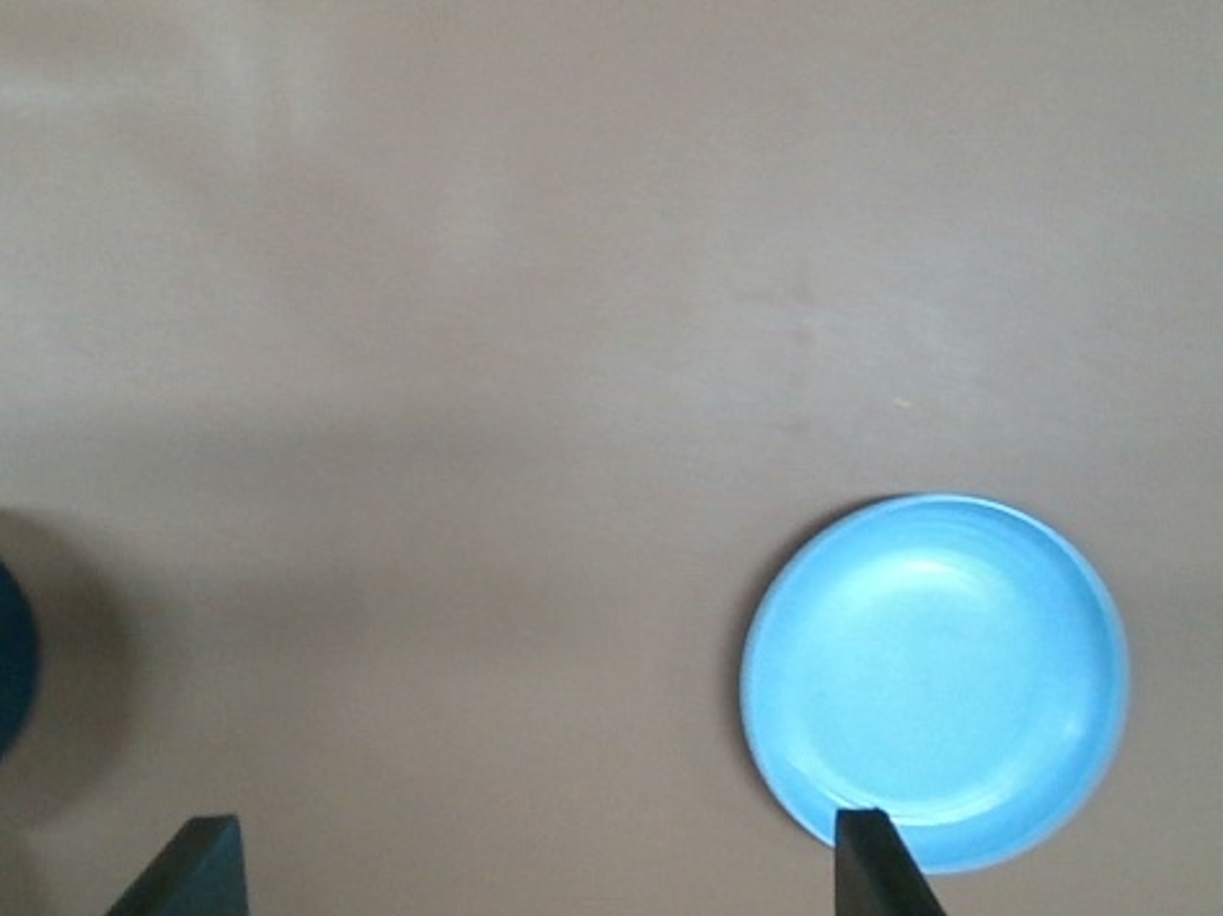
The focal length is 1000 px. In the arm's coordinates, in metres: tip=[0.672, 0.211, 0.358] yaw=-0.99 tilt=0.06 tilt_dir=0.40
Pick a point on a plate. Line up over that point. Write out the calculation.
Plate: pixel (937, 653)
Going straight down, the gripper lands at: (571, 539)
Gap right in the picture ≈ 0.190 m
Gap up in the picture ≈ -0.062 m
Picture right, in the arm's axes = (cos(yaw), sin(yaw)) = (cos(-0.99), sin(-0.99)) = (0.549, -0.836)
Picture up, in the arm's axes = (-sin(yaw), cos(yaw)) = (0.836, 0.549)
Move = gap right * picture right + gap up * picture up = 0.190 * (0.549, -0.836) + (-0.062) * (0.836, 0.549) = (0.052, -0.193) m
Target = tip + move = (0.672, 0.211) + (0.052, -0.193) = (0.724, 0.018) m
Length of the move = sqrt(0.052^2 + (-0.193)^2) = 0.200 m
Lined up before moving (within 0.02 m)? 0.200 >= 0.02, so no
